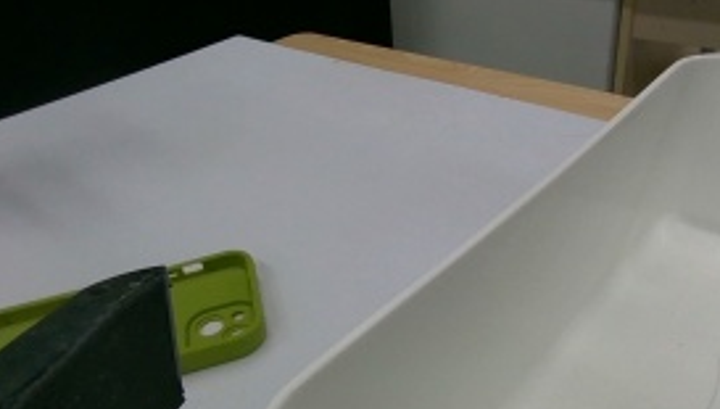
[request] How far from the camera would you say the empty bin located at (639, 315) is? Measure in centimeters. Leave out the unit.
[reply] 25.5
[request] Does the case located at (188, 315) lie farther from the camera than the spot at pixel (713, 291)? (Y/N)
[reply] Y.
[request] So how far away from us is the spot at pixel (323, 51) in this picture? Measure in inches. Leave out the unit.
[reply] 28.3
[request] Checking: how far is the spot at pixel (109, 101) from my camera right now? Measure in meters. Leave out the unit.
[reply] 0.622
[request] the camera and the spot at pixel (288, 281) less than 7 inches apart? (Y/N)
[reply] N.
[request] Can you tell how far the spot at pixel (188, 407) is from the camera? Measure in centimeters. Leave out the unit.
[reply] 25.3
